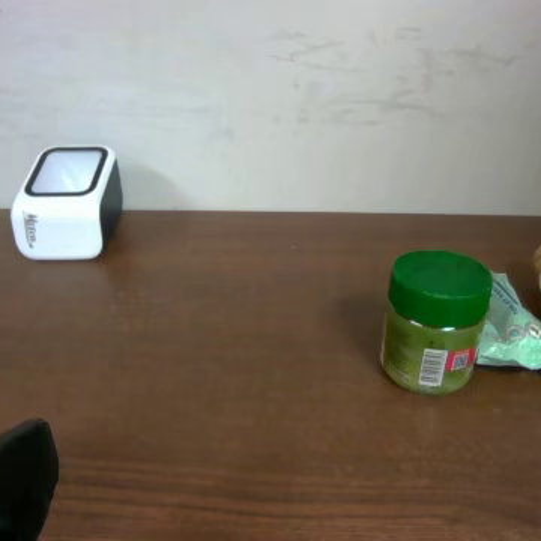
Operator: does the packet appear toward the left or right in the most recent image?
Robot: right
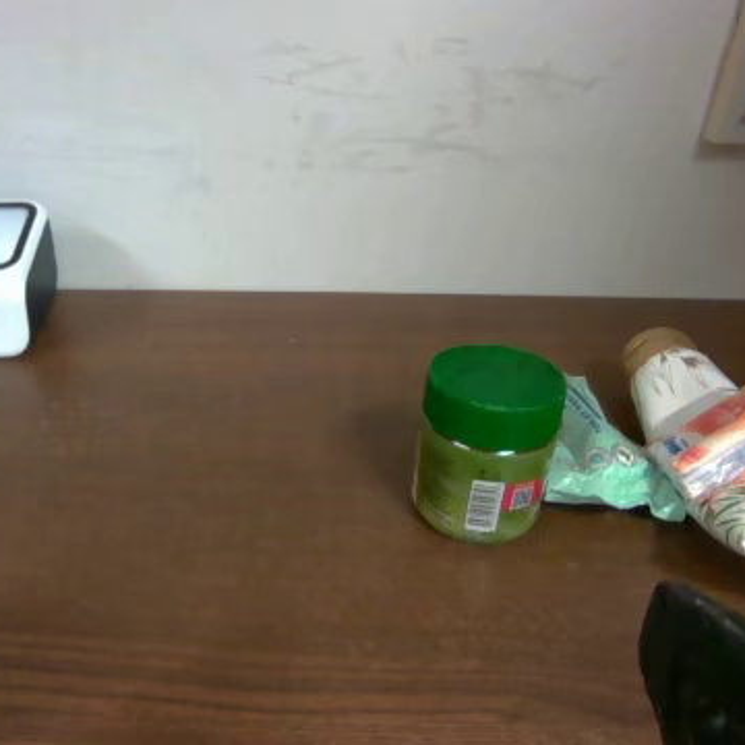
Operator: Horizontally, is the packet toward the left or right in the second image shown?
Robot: right
